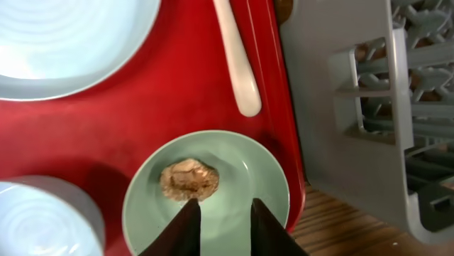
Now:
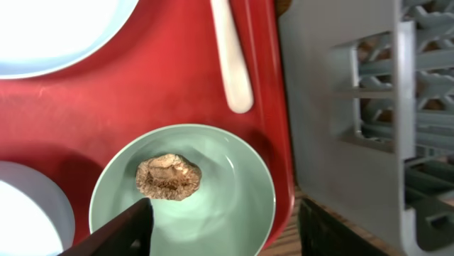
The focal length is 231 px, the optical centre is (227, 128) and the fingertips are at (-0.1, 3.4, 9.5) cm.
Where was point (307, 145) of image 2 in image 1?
[314, 142]
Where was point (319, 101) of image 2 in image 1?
[323, 101]
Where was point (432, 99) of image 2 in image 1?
[428, 92]
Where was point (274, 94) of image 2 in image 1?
[280, 96]
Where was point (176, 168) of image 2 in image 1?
[196, 171]
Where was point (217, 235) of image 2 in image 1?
[235, 231]
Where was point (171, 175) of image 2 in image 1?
[191, 178]
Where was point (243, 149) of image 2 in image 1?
[257, 150]
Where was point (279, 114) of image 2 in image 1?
[287, 115]
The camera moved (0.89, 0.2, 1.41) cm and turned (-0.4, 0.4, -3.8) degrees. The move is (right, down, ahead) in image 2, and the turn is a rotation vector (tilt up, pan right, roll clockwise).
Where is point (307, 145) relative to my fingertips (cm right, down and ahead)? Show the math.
Same point in image 1: (314, 142)
Lens distortion: small
Without the rotation = (314, 142) rotated by (0.4, -0.4, 3.8) degrees = (311, 146)
Disparity in x = 311 − 307 = 4 px, too small to triangulate
Depth by eye ≈ 18.6 cm
Right of the camera = (x − centre x) × depth / focal length = (307 − 227) × 18.6 / 231 = 6.4 cm
Down from the camera = (y − centre y) × depth / focal length = (145 − 128) × 18.6 / 231 = 1.4 cm
Offset = (right, down, depth) − fingertips = (6.4, 1.4, 18.6) − (-0.1, 3.4, 9.5) = (6.5, -2.0, 9.1) cm
If I closed now, would that point be between the fingertips? no
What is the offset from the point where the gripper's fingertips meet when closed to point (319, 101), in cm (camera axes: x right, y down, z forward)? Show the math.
Same point in image 1: (323, 101)
Lens distortion: small
Without the rotation = (323, 101) rotated by (0.4, -0.4, 3.8) degrees = (323, 106)
Disparity in y = 106 − 101 = 5 px, too small to triangulate
Depth by eye ≈ 16.2 cm
Right of the camera = (x − centre x) × depth / focal length = (319 − 227) × 16.2 / 231 = 6.5 cm
Down from the camera = (y − centre y) × depth / focal length = (101 − 128) × 16.2 / 231 = -1.9 cm
Offset = (right, down, depth) − fingertips = (6.5, -1.9, 16.2) − (-0.1, 3.4, 9.5) = (6.6, -5.3, 6.7) cm
If I closed now, would that point be between the fingertips? no
